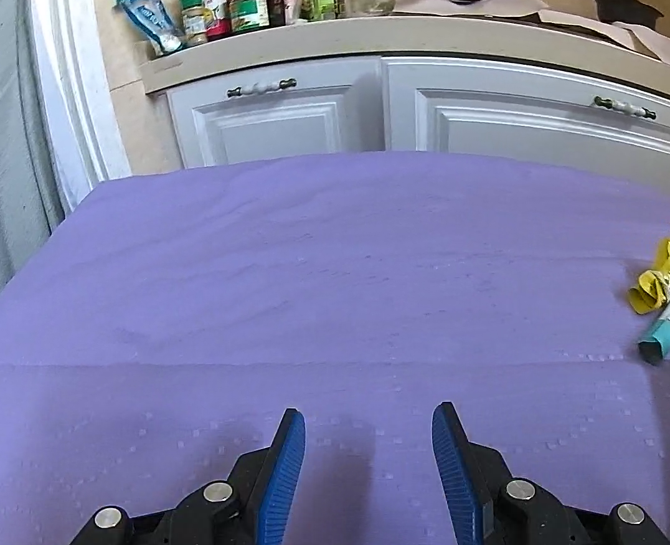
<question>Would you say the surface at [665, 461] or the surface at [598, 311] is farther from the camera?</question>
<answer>The surface at [598, 311]</answer>
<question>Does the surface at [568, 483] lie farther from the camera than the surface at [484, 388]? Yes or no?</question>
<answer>No</answer>
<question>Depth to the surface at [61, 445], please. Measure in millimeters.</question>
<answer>About 148 mm</answer>
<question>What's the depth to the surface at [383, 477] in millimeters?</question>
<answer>About 129 mm</answer>
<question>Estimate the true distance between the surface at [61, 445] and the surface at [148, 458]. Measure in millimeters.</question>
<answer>About 62 mm</answer>
